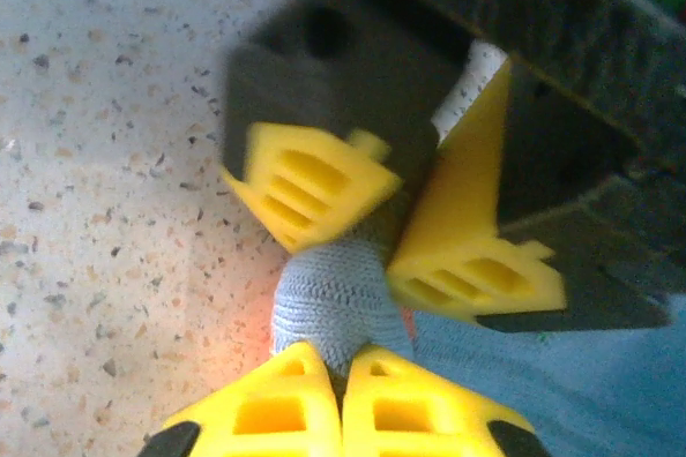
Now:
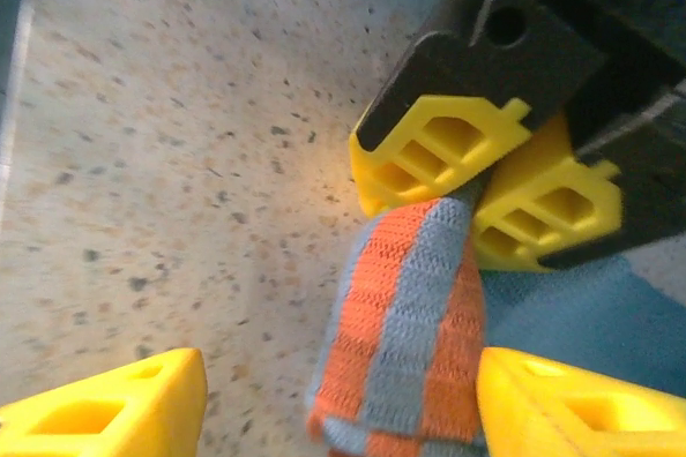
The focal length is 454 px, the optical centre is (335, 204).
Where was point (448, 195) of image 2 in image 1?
moved
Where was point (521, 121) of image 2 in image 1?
moved
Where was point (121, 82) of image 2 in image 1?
out of view
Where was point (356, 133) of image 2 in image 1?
moved
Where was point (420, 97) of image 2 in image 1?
moved
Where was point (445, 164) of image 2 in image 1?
moved
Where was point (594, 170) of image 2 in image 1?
moved
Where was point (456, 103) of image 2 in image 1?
moved
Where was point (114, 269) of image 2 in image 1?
out of view
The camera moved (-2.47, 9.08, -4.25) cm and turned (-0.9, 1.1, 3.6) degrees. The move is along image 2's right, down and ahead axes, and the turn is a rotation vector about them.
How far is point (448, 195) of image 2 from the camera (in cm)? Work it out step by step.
Same point in image 1: it moved, so can't triangulate
Depth by eye: about 10.5 cm
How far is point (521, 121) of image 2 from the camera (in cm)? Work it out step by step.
Same point in image 1: it moved, so can't triangulate
Depth by eye: about 7.8 cm
